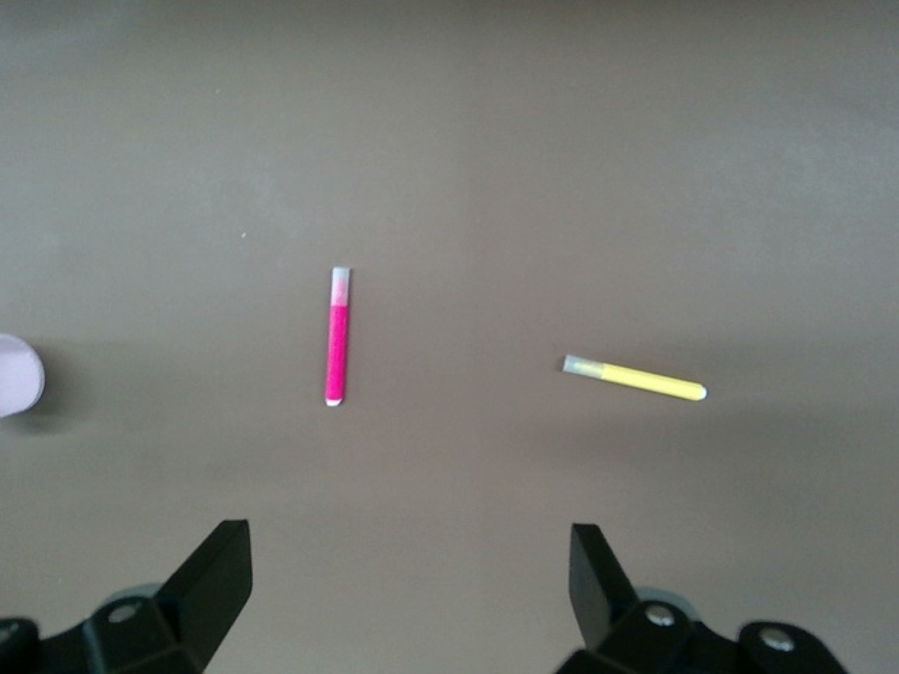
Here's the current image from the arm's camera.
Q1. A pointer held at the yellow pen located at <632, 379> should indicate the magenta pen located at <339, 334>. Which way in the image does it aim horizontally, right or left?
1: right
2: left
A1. 2

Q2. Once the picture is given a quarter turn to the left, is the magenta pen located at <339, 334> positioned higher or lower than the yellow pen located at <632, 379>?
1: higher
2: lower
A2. 2

